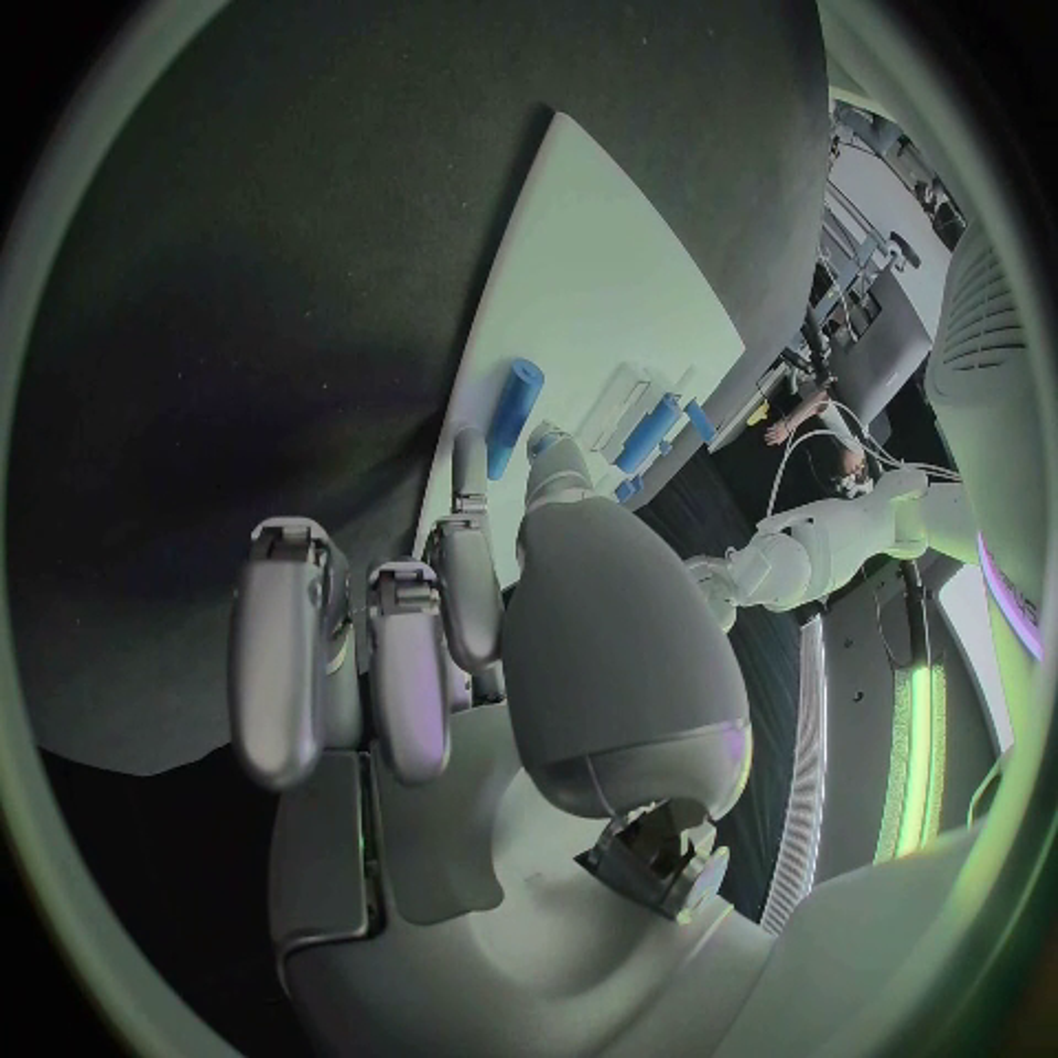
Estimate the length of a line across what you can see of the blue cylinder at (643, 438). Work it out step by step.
Physical span ≈ 5.9 cm
Edge pixels: (620, 468), (675, 399)
Span in pixels = √((675 − 620)² + (468 − 399)²) = 88 px
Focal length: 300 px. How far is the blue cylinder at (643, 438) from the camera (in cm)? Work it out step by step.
Depth = focal length × physical span / span in pixels = 300 × 5.9 / 88 = 20.1 cm
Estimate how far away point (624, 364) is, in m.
0.16
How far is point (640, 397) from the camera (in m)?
0.18
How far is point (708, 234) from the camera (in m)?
0.11
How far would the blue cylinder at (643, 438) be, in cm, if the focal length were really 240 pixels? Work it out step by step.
Depth = focal length × physical span / span in pixels = 240 × 5.9 / 88 = 16.1 cm
